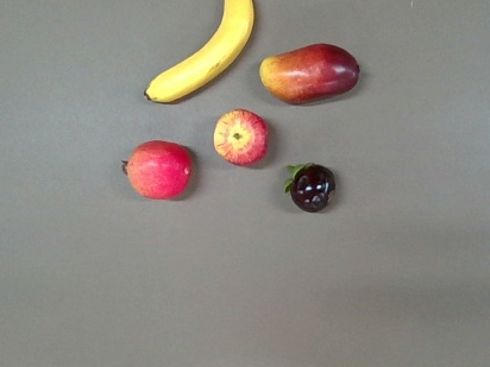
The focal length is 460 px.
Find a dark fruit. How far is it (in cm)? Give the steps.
Position in the image: (312, 187)
Endpoints: (284, 188), (334, 188)
Apparent span = 334 − 284 = 50 px
True span ≈ 6.5 cm
Depth = focal length × true span / apparent span = 460 × 6.5 / 50 = 59.8 cm
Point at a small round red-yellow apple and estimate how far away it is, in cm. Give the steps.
Position in the image: (240, 139)
Endpoints: (240, 109), (240, 165)
Apparent span = 165 − 109 = 56 px
True span ≈ 6.7 cm
Depth = focal length × true span / apparent span = 460 × 6.7 / 56 = 55.0 cm
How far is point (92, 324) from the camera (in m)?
0.67
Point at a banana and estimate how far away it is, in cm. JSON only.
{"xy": [200, 68], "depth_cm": 57.8}
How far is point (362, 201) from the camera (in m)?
0.62
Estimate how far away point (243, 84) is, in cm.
61.2
